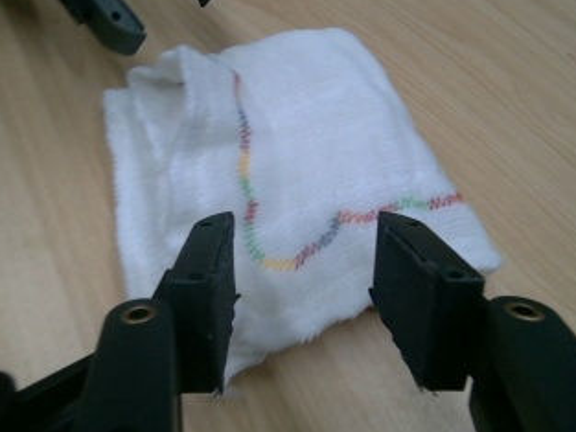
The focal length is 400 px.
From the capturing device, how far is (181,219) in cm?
13.5

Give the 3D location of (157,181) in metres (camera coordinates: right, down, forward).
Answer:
(-0.054, -0.014, 0.163)

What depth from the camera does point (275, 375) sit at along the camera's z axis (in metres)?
0.14

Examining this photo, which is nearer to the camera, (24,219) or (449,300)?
(449,300)

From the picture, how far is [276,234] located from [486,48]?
0.22 m

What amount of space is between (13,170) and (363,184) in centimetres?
15.3

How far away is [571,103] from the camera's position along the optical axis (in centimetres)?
24.9

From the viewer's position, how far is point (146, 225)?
15.7 cm

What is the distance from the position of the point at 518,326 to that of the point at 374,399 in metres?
0.09

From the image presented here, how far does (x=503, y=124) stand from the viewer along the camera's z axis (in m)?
0.23

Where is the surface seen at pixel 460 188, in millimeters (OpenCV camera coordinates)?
(86, -14, 202)

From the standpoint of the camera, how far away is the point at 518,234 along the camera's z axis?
0.629ft

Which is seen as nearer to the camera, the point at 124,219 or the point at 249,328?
the point at 249,328

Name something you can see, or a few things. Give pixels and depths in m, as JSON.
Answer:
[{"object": "cloth", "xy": [315, 133], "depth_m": 0.168}]

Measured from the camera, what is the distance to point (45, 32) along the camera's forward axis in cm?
22.2

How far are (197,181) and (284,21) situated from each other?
6.32 inches

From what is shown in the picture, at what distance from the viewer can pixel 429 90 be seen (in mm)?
238

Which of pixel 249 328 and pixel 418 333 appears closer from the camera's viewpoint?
pixel 418 333
